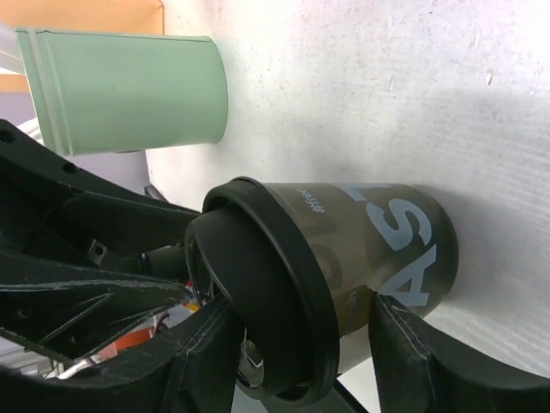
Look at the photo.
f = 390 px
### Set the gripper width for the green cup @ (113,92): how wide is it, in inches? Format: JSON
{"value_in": 4}

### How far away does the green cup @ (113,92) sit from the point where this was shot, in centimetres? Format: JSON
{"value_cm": 32}

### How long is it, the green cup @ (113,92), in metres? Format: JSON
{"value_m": 0.15}

